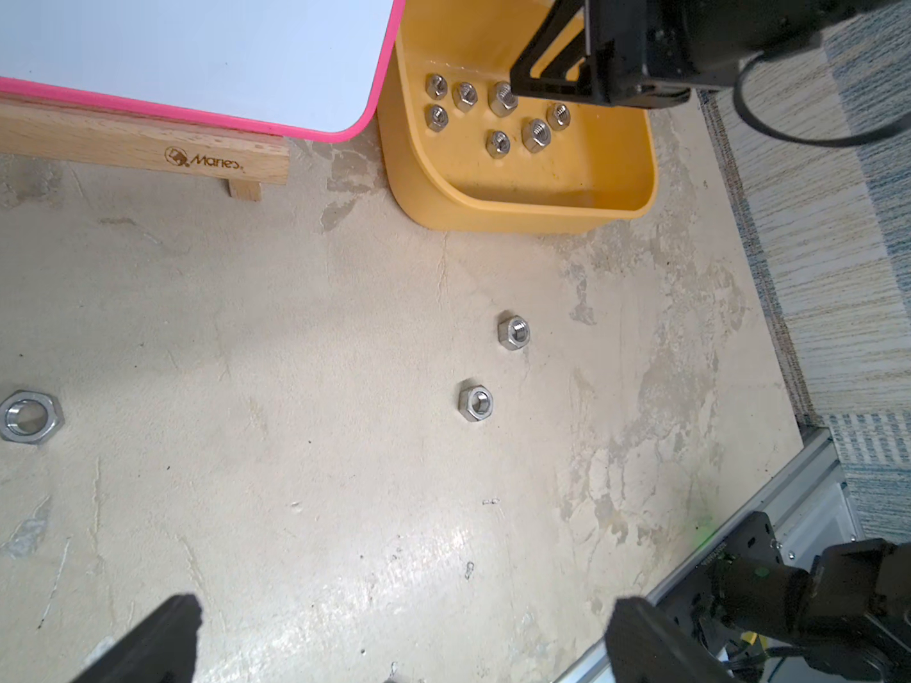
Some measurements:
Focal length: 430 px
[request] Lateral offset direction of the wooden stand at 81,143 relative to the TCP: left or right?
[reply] Relative to the end effector, the wooden stand at 81,143 falls on the left.
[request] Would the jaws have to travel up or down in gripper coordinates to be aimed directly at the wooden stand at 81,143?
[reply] To aim directly at the wooden stand at 81,143, the end effector must shift, in its own frame, up.
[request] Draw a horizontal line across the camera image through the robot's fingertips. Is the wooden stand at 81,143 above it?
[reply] Yes.
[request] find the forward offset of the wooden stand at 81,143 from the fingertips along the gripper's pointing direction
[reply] Depth-wise, along the approach, the wooden stand at 81,143 lies in front of the fingers by 15.6 centimeters.
